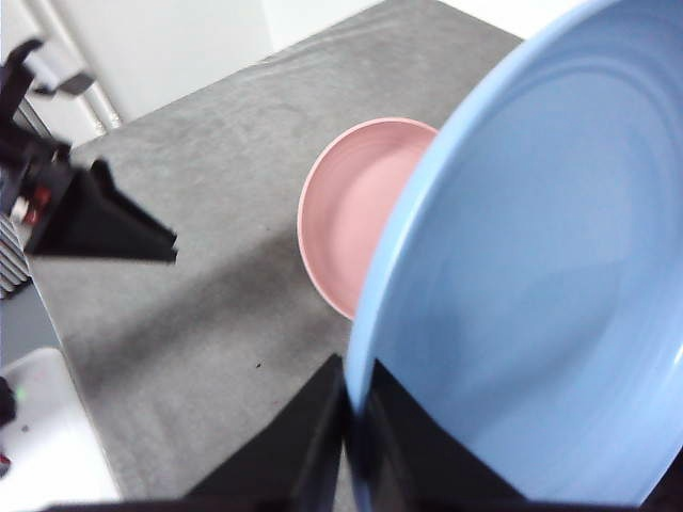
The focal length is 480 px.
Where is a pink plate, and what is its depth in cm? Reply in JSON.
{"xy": [359, 208], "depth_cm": 47.1}
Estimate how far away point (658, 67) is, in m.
0.147
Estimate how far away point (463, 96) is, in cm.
70.8
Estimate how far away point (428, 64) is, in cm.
76.8
